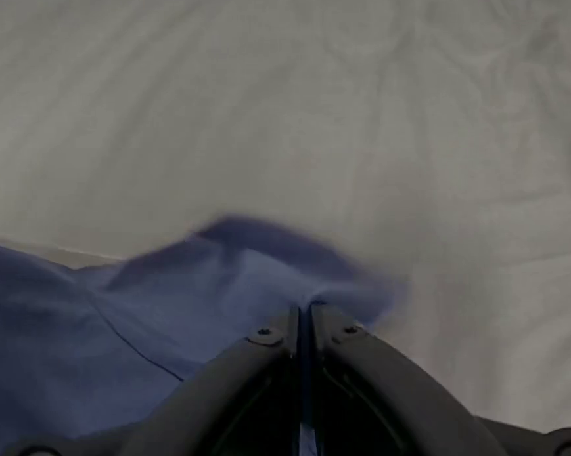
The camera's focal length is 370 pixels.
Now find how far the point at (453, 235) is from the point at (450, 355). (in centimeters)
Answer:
9.4
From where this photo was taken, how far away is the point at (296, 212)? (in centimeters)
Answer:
30.0
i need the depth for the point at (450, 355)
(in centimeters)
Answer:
22.8
